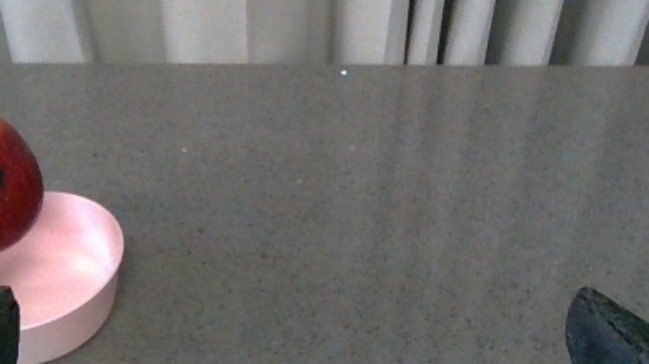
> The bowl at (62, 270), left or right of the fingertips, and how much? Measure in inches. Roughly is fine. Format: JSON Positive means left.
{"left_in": 5}
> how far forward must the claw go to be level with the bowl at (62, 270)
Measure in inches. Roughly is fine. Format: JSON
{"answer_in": 10}
